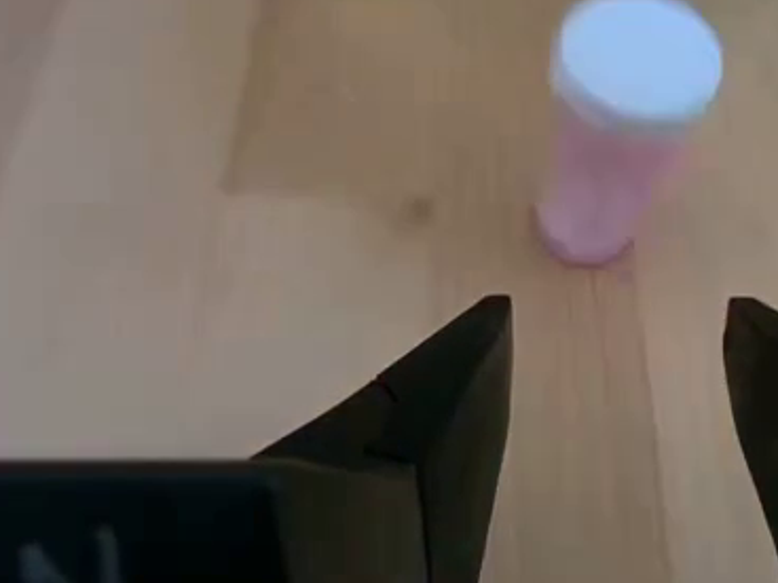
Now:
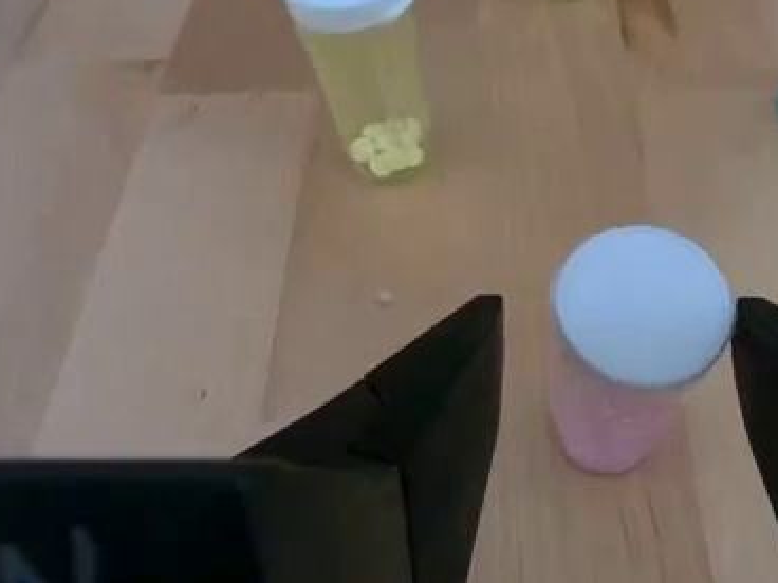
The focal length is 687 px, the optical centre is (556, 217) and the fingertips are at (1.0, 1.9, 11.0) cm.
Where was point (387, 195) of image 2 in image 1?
[351, 0]
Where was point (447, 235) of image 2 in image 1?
[409, 42]
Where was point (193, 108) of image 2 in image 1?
out of view
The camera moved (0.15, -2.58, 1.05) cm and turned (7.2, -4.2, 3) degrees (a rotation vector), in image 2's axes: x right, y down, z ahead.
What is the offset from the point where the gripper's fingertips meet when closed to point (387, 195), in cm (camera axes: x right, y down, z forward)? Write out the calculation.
Match in image 1: (351, 0)
Lens distortion: small
Without the rotation = (351, 0) rotated by (-7.2, 4.2, -3) degrees = (402, 104)
Shift in y = 104 - 195 = -91 px
Pixels from centre = 104 - 217 = -113 px
Depth = (focal length * move down - pixels from centre * move ahead) / shift = (687 * (-2.58) - (-113) * 1.05) / (-91) = (-1772.46 - (-118.65)) / (-91) = -1653.81 / (-91) = 18.2 cm
Right of the camera = (x - centre x) * depth / focal length = (387 - 556) * 18.2 / 687 = -4.5 cm
Down from the camera = (y - centre y) * depth / focal length = (195 - 217) * 18.2 / 687 = -0.6 cm
From the fingertips = (right, down, depth) - fingertips = (-4.5, -0.6, 18.2) - (1.0, 1.9, 11.0) = (-5.5, -2.5, 7.2) cm
Would the fingertips close on that exact spot? no
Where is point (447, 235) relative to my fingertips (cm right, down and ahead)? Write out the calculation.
Match in image 1: (409, 42)
Lens distortion: small
Without the rotation = (409, 42) rotated by (-7.2, 4.2, -3) degrees = (457, 139)
Shift in y = 139 - 235 = -96 px
Pixels from centre = 139 - 217 = -78 px
Depth = (focal length * move down - pixels from centre * move ahead) / shift = (687 * (-2.58) - (-78) * 1.05) / (-96) = (-1772.46 - (-81.9)) / (-96) = -1690.56 / (-96) = 17.6 cm
Right of the camera = (x - centre x) * depth / focal length = (447 - 556) * 17.6 / 687 = -2.8 cm
Down from the camera = (y - centre y) * depth / focal length = (235 - 217) * 17.6 / 687 = 0.5 cm
From the fingertips = (right, down, depth) - fingertips = (-2.8, 0.5, 17.6) - (1.0, 1.9, 11.0) = (-3.8, -1.4, 6.6) cm
Would the fingertips close on that exact spot? no
